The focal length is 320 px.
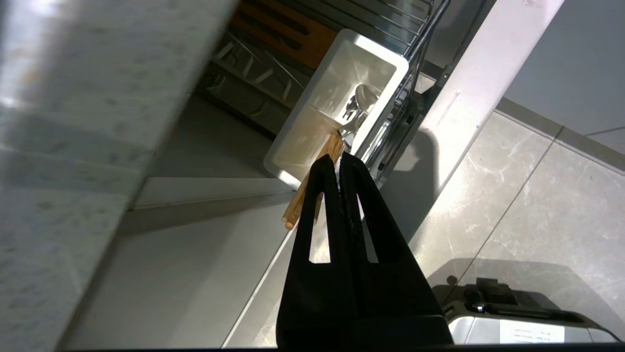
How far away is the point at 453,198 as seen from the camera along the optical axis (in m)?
0.829

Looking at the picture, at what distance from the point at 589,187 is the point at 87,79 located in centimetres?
97.5

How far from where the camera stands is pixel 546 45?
45.6 centimetres

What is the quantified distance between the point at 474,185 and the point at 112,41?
0.875 meters

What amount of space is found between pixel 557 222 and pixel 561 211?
2.9 cm

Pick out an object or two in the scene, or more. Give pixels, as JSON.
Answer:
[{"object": "wooden chopsticks", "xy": [297, 208]}, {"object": "spoon", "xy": [366, 96]}]

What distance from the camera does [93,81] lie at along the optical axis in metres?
0.084

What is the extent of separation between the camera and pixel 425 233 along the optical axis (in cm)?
85.0

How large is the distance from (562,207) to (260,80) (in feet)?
2.595

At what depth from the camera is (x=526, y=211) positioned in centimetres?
77.6

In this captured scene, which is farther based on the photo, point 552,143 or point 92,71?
point 552,143

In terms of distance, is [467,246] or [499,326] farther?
[467,246]

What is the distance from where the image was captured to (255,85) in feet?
1.261

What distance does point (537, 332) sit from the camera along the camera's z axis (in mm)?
546

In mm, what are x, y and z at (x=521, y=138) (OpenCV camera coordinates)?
(528, -105, 773)

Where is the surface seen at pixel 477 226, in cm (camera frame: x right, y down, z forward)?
(43.7, 11.8, 80.9)

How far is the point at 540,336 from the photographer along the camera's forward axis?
1.784 ft

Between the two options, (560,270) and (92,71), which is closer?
(92,71)
